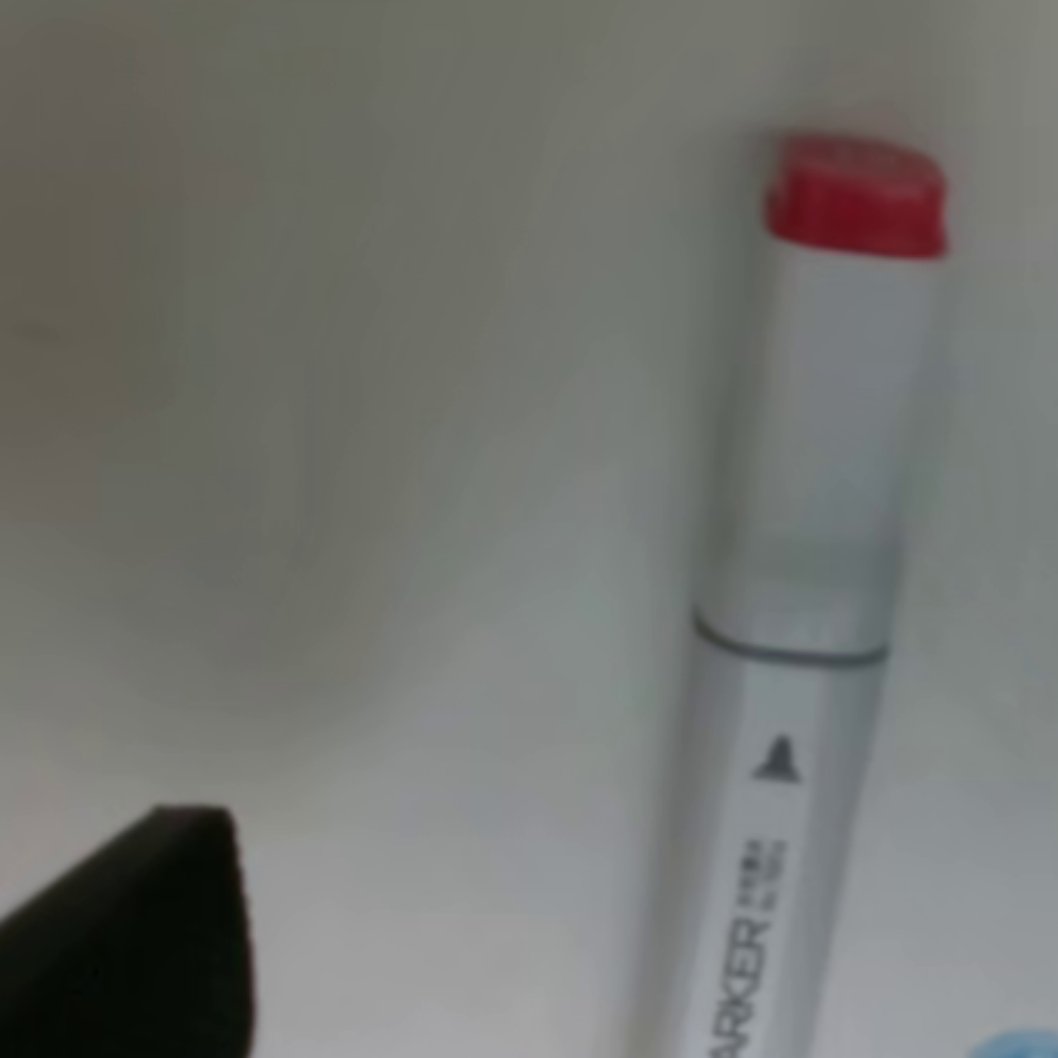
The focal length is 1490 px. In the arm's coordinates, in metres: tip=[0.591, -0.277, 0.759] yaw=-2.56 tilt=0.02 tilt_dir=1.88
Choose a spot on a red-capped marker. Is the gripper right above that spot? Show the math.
Red-capped marker: at (799, 635)
Spot straight below the gripper: (788, 776)
Offset right in the image ≈ 0.001 m
Offset up in the image ≈ 0.014 m
Image right, in the arm's axes = (cos(yaw), sin(yaw)) = (cos(-2.56), sin(-2.56)) = (-0.836, -0.549)
Image up, in the arm's axes = (-sin(yaw), cos(yaw)) = (0.549, -0.836)
Move = offset right × image right + offset up × image up = 0.001 × (-0.836, -0.549) + 0.014 × (0.549, -0.836) = (0.007, -0.012) m
Target = tip + move = (0.591, -0.277) + (0.007, -0.012) = (0.598, -0.289) m
Length of the move = √(0.007² + (-0.012)²) = 0.014 m
Lined up (within 0.02 m)? 0.014 < 0.02, so yes
